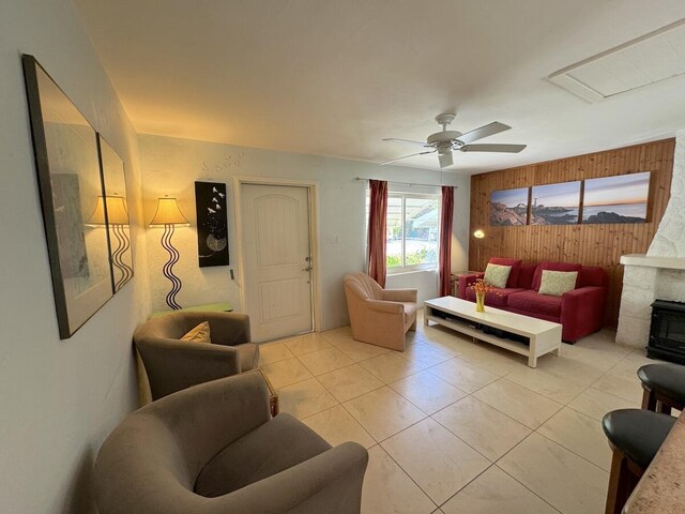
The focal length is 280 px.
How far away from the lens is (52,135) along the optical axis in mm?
847

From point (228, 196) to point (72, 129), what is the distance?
2136mm

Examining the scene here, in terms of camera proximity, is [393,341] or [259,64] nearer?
[259,64]

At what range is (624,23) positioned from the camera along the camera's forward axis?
134 centimetres

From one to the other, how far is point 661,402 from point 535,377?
129 cm

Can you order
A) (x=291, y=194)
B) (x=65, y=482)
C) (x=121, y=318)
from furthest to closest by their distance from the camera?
(x=291, y=194)
(x=121, y=318)
(x=65, y=482)

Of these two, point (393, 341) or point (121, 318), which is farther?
point (393, 341)

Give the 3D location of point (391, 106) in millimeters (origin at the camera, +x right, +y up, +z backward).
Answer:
(389, 1201, -2223)

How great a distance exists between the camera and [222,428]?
4.29ft

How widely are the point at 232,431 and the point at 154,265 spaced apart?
2.13 m

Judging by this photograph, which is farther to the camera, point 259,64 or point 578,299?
point 578,299

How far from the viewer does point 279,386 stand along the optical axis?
2.55m

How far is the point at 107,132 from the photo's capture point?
5.25 ft

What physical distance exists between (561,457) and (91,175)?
9.56 ft

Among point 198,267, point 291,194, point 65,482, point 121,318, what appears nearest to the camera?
point 65,482

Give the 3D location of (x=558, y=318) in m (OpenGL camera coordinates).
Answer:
(2.59, -0.74, -3.35)

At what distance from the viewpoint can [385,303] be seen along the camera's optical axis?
324 cm

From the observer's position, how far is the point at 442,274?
5.03 m

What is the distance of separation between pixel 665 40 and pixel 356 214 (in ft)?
9.84

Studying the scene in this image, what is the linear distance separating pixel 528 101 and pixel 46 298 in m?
2.99

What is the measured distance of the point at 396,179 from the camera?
14.3 ft

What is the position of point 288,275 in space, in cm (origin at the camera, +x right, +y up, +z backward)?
(-71, -25, -364)

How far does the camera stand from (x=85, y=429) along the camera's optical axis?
0.98 meters
